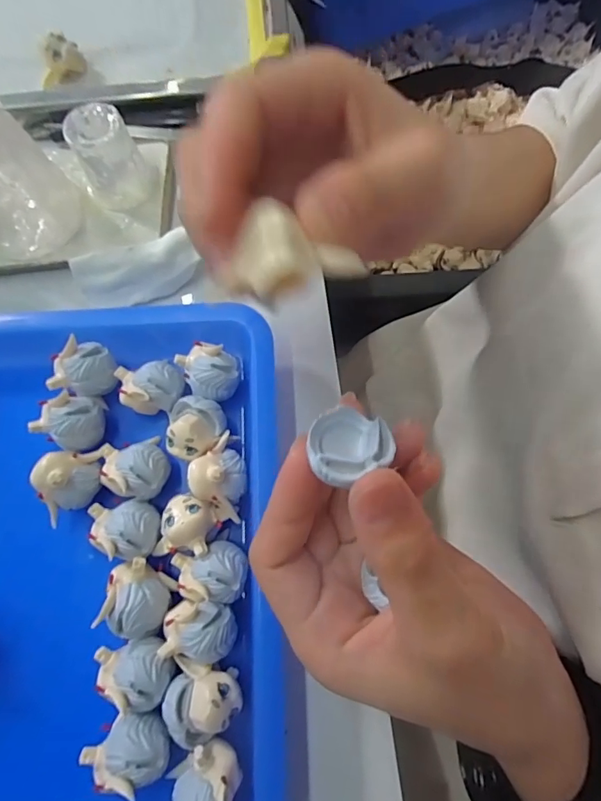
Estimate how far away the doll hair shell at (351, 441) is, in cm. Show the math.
Endpoints: (306, 447), (396, 447)
Real span: about 2.6 cm
Span in pixels = 396 - 306 = 90 px
Focal length: about 470 px
Distance = focal length * real span / span in pixels = 470 * 2.6 / 90 = 13.6 cm
